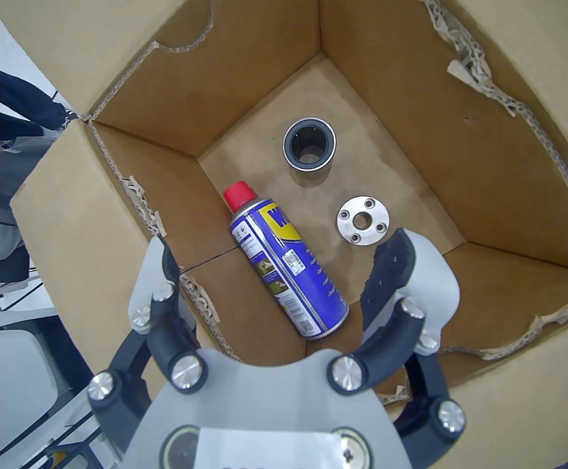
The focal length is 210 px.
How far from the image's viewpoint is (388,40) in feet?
0.469

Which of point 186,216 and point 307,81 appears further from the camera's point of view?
point 307,81

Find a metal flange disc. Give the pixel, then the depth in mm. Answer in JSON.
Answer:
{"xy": [362, 221], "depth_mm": 255}

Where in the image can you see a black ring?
[308, 144]

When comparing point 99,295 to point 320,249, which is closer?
point 99,295

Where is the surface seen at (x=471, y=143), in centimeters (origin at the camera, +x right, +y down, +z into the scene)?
(13.7, -5.9, 13.6)

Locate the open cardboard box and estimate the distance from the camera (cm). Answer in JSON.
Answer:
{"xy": [400, 111], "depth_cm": 19.2}

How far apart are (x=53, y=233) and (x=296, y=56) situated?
11.90 inches

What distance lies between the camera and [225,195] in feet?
0.841

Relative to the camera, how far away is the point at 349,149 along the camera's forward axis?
25.8cm

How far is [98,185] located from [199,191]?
0.364ft

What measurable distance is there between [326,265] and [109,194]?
240 millimetres

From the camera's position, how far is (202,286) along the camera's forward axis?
176mm

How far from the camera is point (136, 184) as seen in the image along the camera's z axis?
6.84 inches

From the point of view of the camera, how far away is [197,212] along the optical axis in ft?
0.757

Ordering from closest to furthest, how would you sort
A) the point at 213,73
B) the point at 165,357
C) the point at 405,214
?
the point at 165,357, the point at 213,73, the point at 405,214

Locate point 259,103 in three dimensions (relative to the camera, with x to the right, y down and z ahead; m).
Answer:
(-0.022, -0.165, 0.275)

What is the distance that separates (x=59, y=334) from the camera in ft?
1.688

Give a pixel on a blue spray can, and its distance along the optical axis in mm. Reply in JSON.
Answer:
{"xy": [287, 266], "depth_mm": 226}

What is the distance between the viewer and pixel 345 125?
0.840ft

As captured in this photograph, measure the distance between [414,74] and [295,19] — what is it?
12.8 cm
